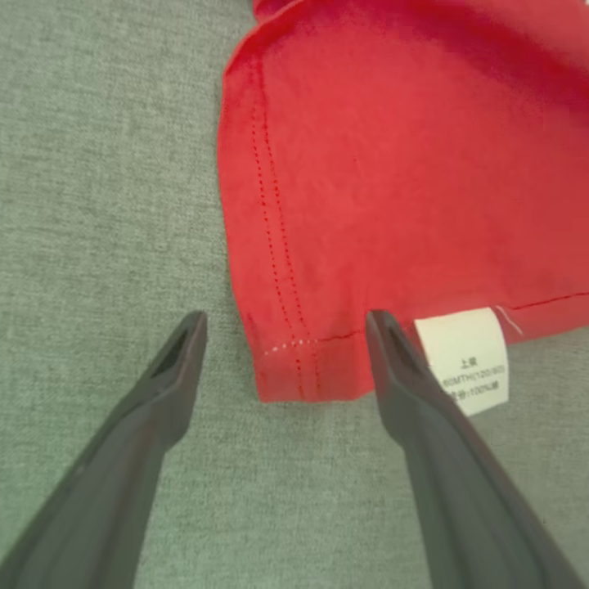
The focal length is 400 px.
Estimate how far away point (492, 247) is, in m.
0.146
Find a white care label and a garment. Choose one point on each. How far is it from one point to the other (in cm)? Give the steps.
White care label: at (461, 336), depth ≈ 12.3 cm
Garment: at (527, 164), depth ≈ 15.3 cm
Gap in the image plane ≈ 7.7 cm
Depth gap = 15.3 - 12.3 = 3.0 cm
Total distance = sqrt(gap in the image plane^2 + depth gap^2) = sqrt(7.7^2 + 3.0^2) = 8.3 cm
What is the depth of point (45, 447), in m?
0.105
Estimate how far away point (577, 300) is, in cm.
15.2
